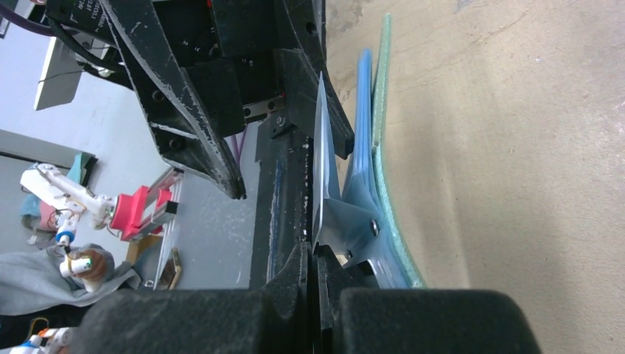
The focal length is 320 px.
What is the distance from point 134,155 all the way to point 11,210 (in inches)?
35.03

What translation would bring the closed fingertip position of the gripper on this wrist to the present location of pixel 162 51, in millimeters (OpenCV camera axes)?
(-73, -99, 7)

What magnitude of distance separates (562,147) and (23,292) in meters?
1.180

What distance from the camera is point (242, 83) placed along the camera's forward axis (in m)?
0.213

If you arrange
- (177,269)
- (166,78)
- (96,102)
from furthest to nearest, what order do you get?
1. (96,102)
2. (177,269)
3. (166,78)

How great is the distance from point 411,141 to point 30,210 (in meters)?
2.965

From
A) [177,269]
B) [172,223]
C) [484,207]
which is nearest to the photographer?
[484,207]

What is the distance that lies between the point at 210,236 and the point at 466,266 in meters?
0.458

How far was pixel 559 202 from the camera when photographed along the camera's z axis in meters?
0.181

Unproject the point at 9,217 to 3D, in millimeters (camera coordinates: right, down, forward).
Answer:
(-2230, 269, 2283)

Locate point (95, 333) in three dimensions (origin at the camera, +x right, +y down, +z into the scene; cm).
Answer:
(-2.1, 1.5, 3.0)

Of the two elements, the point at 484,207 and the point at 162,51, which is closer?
the point at 162,51

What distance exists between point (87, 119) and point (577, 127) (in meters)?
3.186

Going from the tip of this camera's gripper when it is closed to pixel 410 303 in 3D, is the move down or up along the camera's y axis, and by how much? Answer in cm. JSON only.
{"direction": "up", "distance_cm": 2.3}

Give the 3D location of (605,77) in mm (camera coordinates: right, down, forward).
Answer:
(163, -59, 180)

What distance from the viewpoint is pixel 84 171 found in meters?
2.451

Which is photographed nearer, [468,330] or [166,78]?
[468,330]

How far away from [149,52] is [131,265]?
4.044ft

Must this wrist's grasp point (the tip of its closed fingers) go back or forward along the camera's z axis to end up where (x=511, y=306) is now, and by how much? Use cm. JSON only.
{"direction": "back", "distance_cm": 11.4}

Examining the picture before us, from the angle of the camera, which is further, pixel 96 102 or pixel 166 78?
pixel 96 102

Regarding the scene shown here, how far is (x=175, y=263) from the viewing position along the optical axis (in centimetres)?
64.4

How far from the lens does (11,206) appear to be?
2.306 metres

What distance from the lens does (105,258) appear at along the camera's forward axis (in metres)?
0.985

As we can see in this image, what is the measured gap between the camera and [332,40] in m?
0.432

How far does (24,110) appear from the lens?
7.860 feet

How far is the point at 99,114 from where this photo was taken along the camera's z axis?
263.2 centimetres

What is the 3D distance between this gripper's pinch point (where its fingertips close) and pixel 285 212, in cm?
25.7
